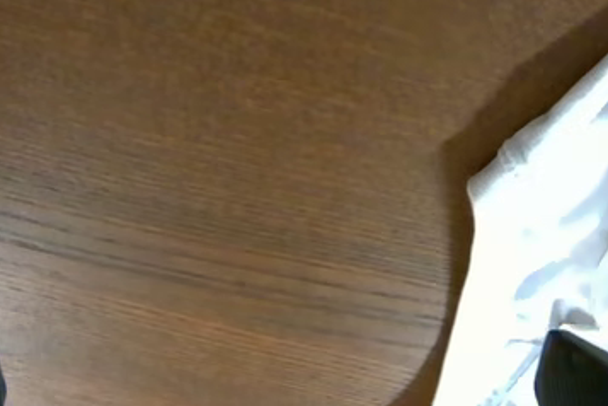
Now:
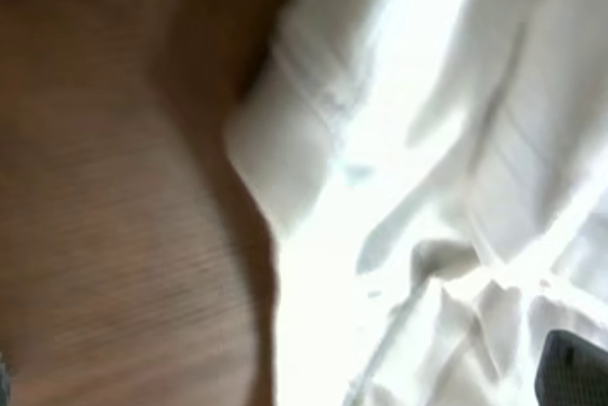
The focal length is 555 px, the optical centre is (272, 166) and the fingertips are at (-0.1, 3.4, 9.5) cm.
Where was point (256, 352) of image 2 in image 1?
[441, 325]
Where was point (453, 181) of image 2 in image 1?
[587, 266]
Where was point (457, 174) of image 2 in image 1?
[590, 264]
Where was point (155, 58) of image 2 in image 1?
[443, 149]
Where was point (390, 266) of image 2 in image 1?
[535, 302]
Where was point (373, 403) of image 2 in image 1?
out of view
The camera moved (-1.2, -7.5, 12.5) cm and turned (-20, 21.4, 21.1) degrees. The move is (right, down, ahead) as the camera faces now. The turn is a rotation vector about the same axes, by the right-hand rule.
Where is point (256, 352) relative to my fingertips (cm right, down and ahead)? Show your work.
In image 1: (441, 325)
Lens distortion: small
Corrected for the turn = (441, 325) rotated by (20, -21.4, -21.1) degrees = (237, 97)
Disparity in y = 97 − 352 = -255 px
Pixels from centre = 97 − 166 = -69 px
Depth = (focal length × move down − pixels from centre × move ahead) ÷ disparity = (555 × (-7.5) − (-69) × 12.5) ÷ (-255) = (-4162.5 − (-862.5)) ÷ (-255) = -3300 ÷ (-255) = 12.9 cm
Right of the camera = (x − centre x) × depth ÷ focal length = (256 − 272) × 12.9 ÷ 555 = -0.4 cm
Down from the camera = (y − centre y) × depth ÷ focal length = (352 − 166) × 12.9 ÷ 555 = 4.3 cm
From the fingertips = (right, down, depth) − fingertips = (-0.4, 4.3, 12.9) − (-0.1, 3.4, 9.5) = (-0.3, 0.9, 3.4) cm
Would closing now pinch that exact spot? no
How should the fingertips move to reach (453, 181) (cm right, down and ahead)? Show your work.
In image 1: (587, 266)
Lens distortion: small
Corrected for the turn = (587, 266) rotated by (20, -21.4, -21.1) degrees = (338, -1)
Disparity in y = -1 − 181 = -182 px
Pixels from centre = -1 − 166 = -167 px
Depth = (focal length × move down − pixels from centre × move ahead) ÷ disparity = (555 × (-7.5) − (-167) × 12.5) ÷ (-182) = (-4162.5 − (-2087.5)) ÷ (-182) = -2075 ÷ (-182) = 11.4 cm
Right of the camera = (x − centre x) × depth ÷ focal length = (453 − 272) × 11.4 ÷ 555 = 3.7 cm
Down from the camera = (y − centre y) × depth ÷ focal length = (181 − 166) × 11.4 ÷ 555 = 0.3 cm
From the fingertips = (right, down, depth) − fingertips = (3.7, 0.3, 11.4) − (-0.1, 3.4, 9.5) = (3.8, -3.1, 1.9) cm
Would closing now pinch that exact spot? no
